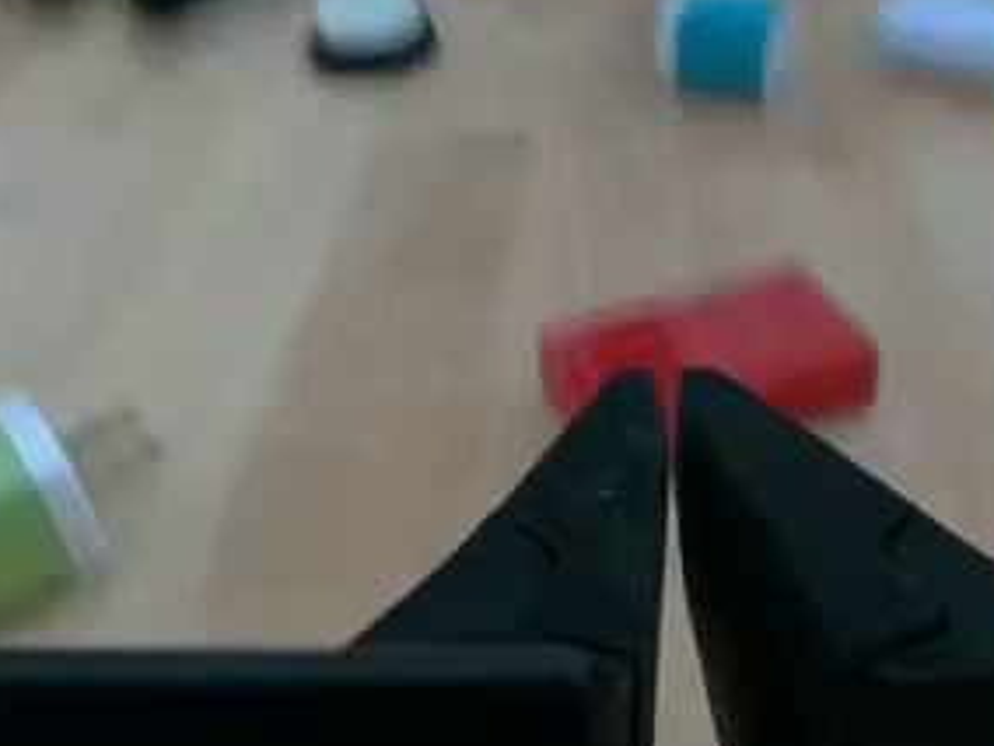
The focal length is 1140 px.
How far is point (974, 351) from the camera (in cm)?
24.5
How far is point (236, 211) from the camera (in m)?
0.31
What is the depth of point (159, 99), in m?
0.38
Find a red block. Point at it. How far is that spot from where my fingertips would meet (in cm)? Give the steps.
Where the fingertips would meet: pixel (656, 407), depth: about 11.0 cm
Red block: pixel (764, 330), depth: about 23.2 cm
Forward = object depth - fingertip depth = 23.2 - 11.0 = 12.2 cm
Right of the fingertips: about 3.3 cm
Down from the fingertips: about 0.6 cm
Straight-line distance = sqrt(forward^2 + right^2 + down^2) = sqrt(12.2^2 + 3.3^2 + 0.6^2) = 12.7 cm
